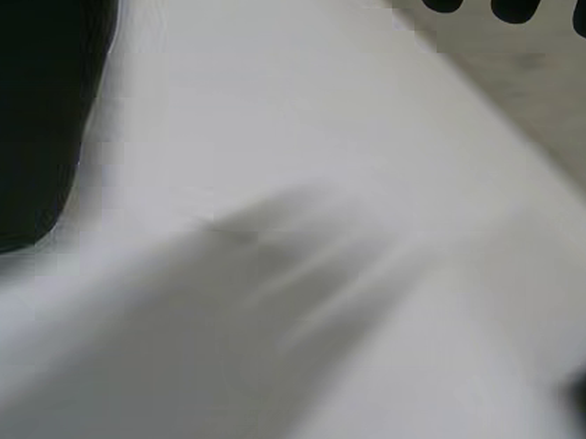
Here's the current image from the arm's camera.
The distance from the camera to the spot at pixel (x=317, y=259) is 28.9 centimetres.
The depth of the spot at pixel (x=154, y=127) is 28.9 centimetres.
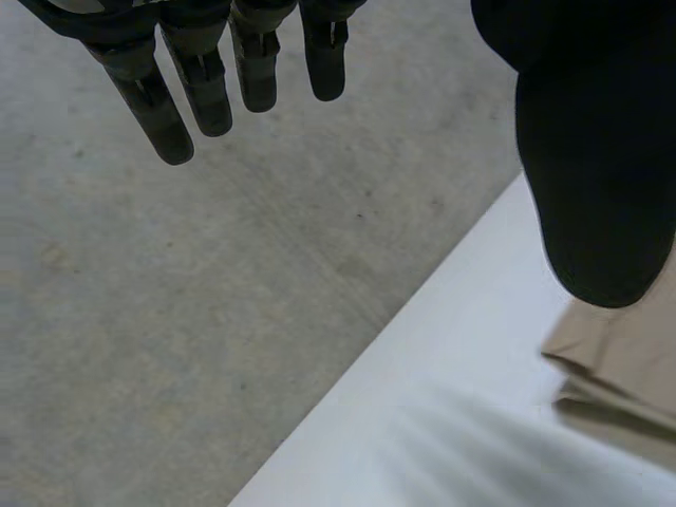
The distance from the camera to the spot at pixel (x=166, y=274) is 58.4 centimetres.
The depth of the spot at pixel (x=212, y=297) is 59.8 centimetres.
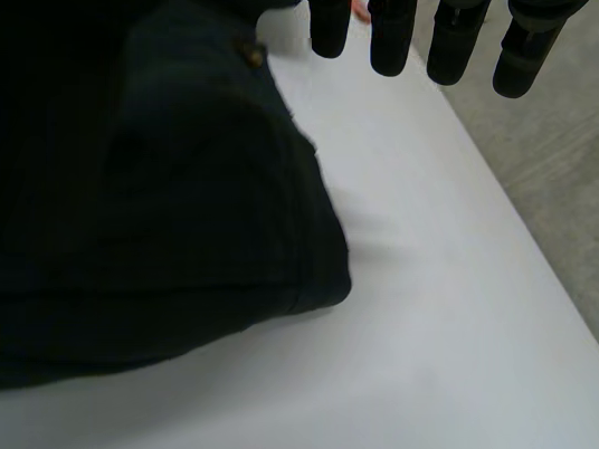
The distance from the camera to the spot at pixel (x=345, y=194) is 26.8 centimetres.
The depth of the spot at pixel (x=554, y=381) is 32.0 centimetres.
